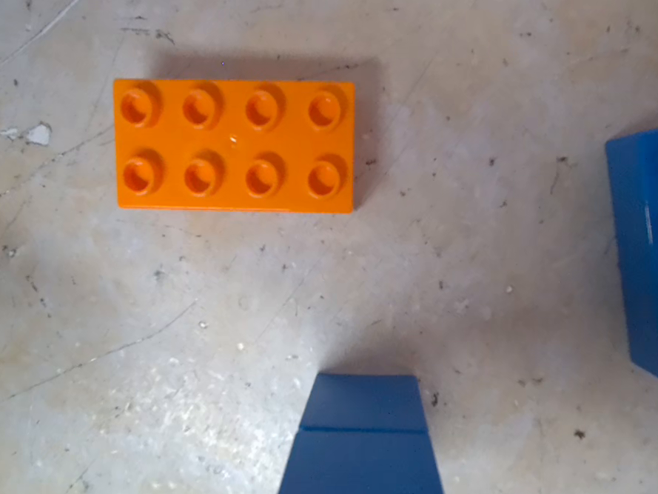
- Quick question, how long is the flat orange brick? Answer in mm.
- 65 mm
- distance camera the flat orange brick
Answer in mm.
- 134 mm
